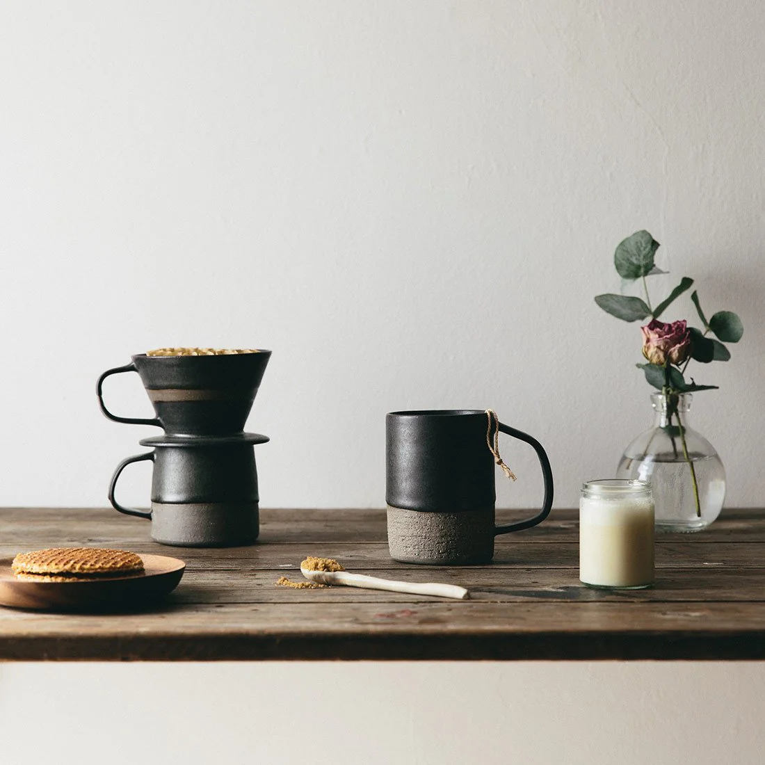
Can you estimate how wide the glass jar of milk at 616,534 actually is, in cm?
My estimate is 5.3 centimetres.
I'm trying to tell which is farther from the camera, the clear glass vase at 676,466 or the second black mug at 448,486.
The farther one is the clear glass vase.
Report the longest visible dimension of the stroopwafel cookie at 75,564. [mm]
91 millimetres.
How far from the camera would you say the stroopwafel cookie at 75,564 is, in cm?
96.9 centimetres, roughly.
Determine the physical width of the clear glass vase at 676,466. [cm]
I'd estimate 9.1 centimetres.
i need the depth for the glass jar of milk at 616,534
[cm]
It's about 101.2 centimetres away.
